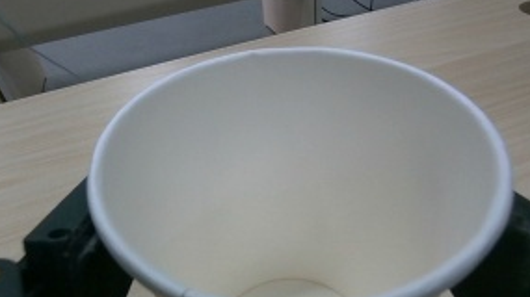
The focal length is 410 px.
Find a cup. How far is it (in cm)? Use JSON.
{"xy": [294, 192], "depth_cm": 10.4}
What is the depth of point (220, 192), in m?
0.10
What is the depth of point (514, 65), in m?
0.27
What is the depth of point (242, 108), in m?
0.09
